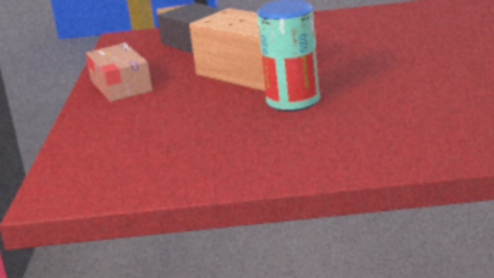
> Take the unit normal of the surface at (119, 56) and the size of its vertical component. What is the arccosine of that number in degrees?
0°.
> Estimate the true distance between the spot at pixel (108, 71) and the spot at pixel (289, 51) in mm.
255 mm.
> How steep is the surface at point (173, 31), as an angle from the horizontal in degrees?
90°.
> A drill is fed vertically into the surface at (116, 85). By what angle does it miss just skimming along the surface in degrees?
0°.
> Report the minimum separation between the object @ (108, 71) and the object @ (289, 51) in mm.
171 mm.
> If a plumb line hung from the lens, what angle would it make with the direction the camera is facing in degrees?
65°.
